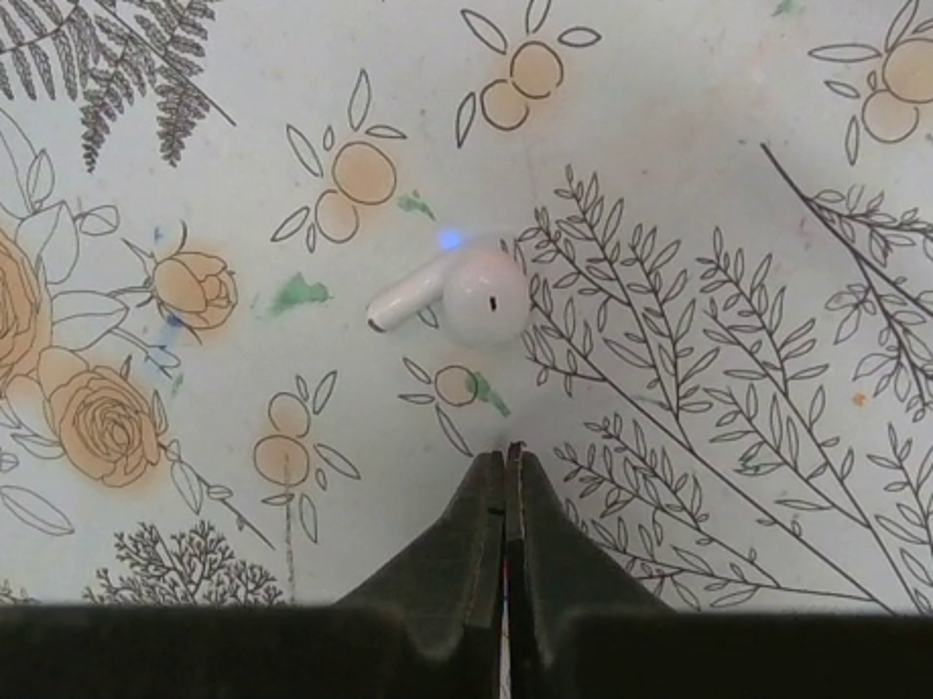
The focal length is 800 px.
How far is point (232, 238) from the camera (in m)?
0.157
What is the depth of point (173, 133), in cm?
15.6
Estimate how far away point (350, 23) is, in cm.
14.3
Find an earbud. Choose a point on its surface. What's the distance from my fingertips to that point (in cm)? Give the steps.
Where the fingertips would meet: at (507, 471), depth ≈ 14.9 cm
Earbud: at (480, 283), depth ≈ 14.7 cm
Ahead = object depth - fingertip depth = 14.7 - 14.9 = -0.2 cm
Right of the fingertips ≈ -0.5 cm
Down from the fingertips ≈ -3.5 cm
Total distance = sqrt(ahead^2 + right^2 + down^2) = sqrt((-0.2)^2 + (-0.5)^2 + (-3.5)^2) = 3.5 cm
